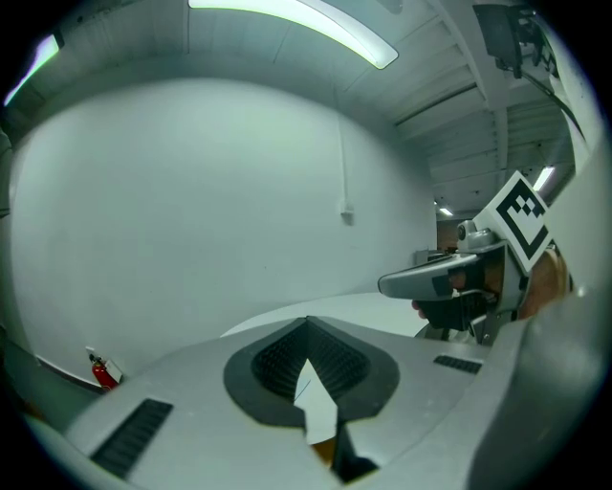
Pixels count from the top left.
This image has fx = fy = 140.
Give the range difference of pixel <377, 149> relative to pixel <185, 214>. No need to be exact. Write numbers in words.
five hundred ninety-eight millimetres
Does the camera see pixel <287, 278> from a shorter distance than pixel <258, 319>?
no
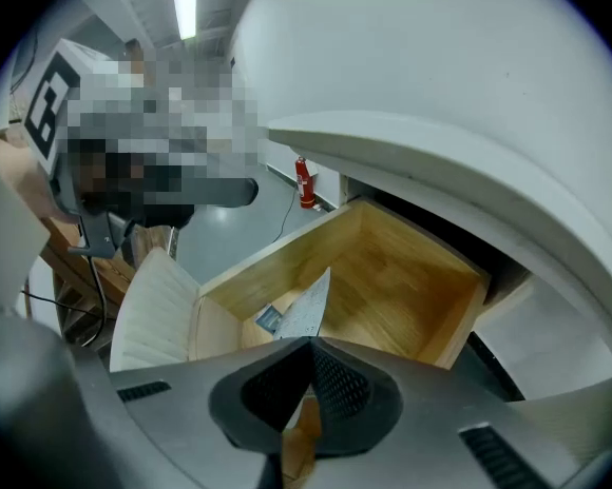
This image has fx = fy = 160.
Give the range difference of pixel <261, 182> relative to pixel <212, 201>. No need to be exact. Write numbers in words.
one thousand nine hundred sixty-one millimetres
Does the camera see pixel <281, 202> from a shorter distance than pixel <324, 174>?
no
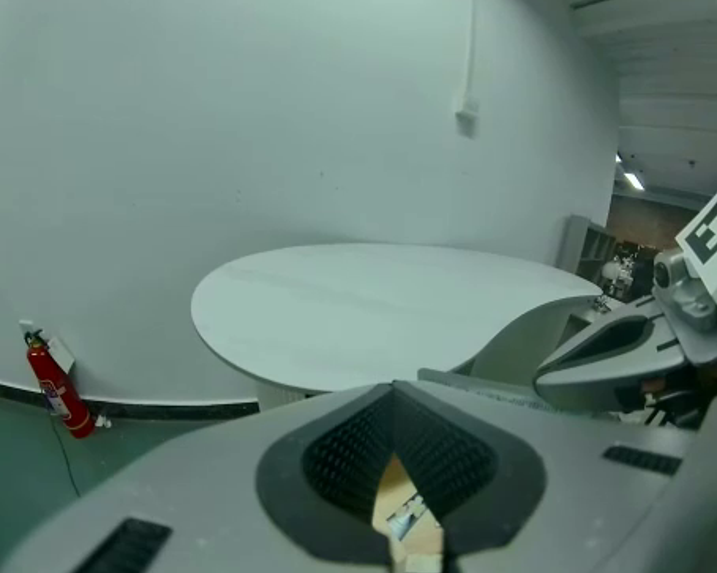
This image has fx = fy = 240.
Does the camera see pixel <458, 313> from a shorter distance than pixel <315, 245>?
yes
